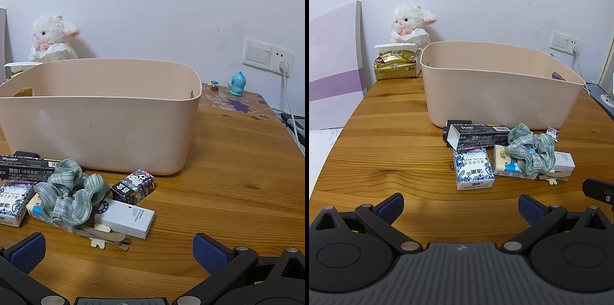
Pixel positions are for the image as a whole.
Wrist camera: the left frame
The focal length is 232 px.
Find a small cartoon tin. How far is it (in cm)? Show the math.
Pixel: (133, 186)
Edge pixels: (116, 200), (152, 175)
Size in the image = √((152 − 116)² + (200 − 175)²) = 44 px
Actual size ≈ 5.4 cm
Depth = focal length × actual size / size in the image = 232 × 5.4 / 44 = 28.5 cm
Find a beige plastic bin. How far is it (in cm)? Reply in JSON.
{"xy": [99, 119], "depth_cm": 25.6}
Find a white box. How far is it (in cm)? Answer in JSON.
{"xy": [127, 216], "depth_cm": 24.7}
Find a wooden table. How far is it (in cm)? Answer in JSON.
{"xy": [232, 212], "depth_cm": 26.5}
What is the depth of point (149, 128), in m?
0.256
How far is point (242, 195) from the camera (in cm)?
28.5
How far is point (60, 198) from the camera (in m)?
0.233
